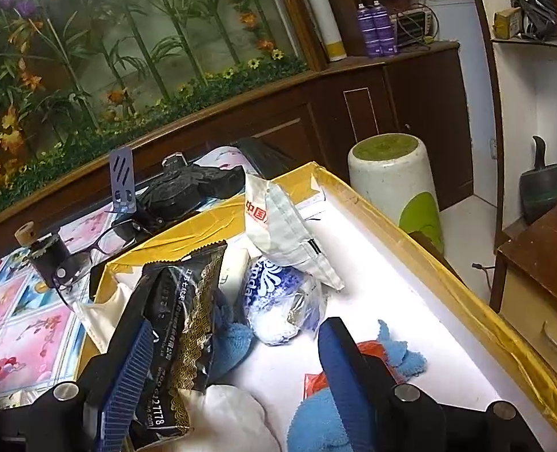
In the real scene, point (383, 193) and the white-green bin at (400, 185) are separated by 2.4 in, point to point.
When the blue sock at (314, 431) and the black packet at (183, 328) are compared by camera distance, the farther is the black packet.
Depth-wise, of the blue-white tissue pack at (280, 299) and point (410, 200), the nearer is the blue-white tissue pack at (280, 299).
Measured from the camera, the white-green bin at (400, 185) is 41.3 in away.
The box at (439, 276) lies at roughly 6.8 in from the camera.
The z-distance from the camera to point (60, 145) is 47.4 in.
